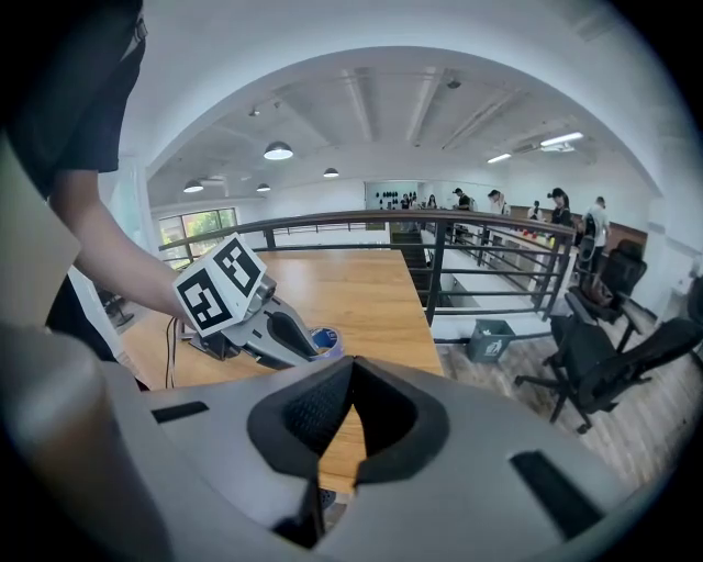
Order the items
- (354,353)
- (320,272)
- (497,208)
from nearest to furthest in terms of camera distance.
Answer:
1. (354,353)
2. (320,272)
3. (497,208)

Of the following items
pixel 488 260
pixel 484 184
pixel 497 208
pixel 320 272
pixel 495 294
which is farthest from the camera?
pixel 484 184

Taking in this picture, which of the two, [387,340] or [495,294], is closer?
[387,340]

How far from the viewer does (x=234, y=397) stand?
0.046 m

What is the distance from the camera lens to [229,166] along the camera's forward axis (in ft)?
13.221

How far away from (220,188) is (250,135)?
2.063 metres

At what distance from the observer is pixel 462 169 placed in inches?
181.52

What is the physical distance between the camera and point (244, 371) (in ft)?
0.856

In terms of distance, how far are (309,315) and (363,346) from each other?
175mm

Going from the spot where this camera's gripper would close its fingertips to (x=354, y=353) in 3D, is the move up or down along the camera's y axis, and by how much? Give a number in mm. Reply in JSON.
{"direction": "down", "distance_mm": 96}

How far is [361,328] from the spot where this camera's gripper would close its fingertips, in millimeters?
276

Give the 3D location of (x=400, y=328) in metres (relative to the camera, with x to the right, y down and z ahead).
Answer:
(0.105, 0.118, 0.367)

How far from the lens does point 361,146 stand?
492.0 cm

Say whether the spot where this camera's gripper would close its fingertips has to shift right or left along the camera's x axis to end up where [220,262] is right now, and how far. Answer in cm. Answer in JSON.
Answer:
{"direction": "left", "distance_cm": 11.7}

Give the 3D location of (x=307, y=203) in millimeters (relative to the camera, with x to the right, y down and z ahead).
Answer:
(-1823, -2842, 5942)

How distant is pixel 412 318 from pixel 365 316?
0.119 meters

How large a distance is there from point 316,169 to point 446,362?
662.8 cm

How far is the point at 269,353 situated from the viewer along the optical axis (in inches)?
6.57

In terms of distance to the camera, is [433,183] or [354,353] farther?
[433,183]

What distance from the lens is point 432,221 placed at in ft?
3.159

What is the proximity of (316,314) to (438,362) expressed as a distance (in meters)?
0.308

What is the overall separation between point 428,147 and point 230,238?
683.5cm

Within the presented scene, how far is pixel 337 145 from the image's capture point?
4.932 meters

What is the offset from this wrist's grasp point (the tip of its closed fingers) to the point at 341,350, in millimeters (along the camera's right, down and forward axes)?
(-14, 62, 142)

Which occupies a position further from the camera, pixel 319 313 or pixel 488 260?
pixel 488 260

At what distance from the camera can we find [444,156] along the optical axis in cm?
460.0

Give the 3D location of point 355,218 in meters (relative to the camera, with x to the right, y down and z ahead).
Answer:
(0.004, -0.374, 1.024)
